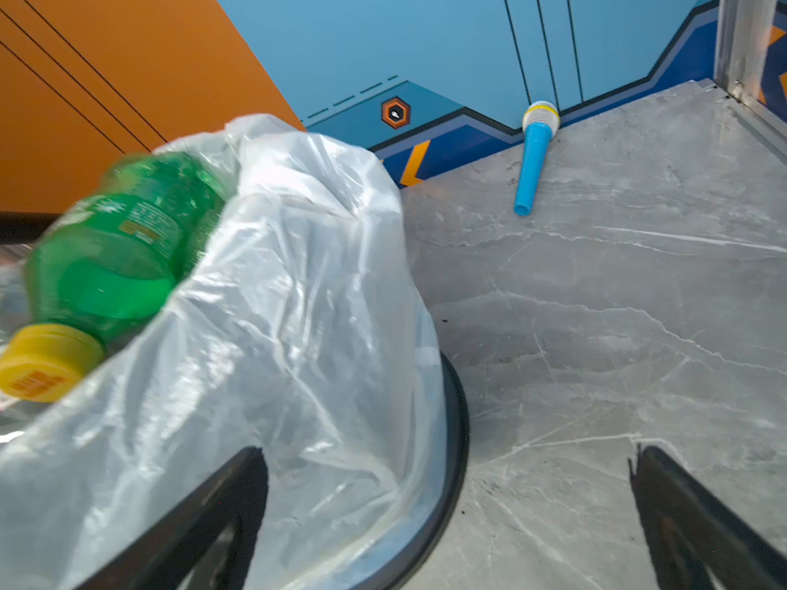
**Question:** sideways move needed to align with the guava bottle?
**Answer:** Left by 7.0 in

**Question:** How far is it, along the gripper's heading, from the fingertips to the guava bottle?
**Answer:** 4.4 in

